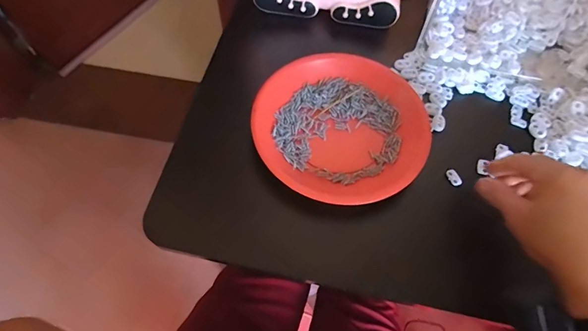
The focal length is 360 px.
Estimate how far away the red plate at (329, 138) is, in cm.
41.3
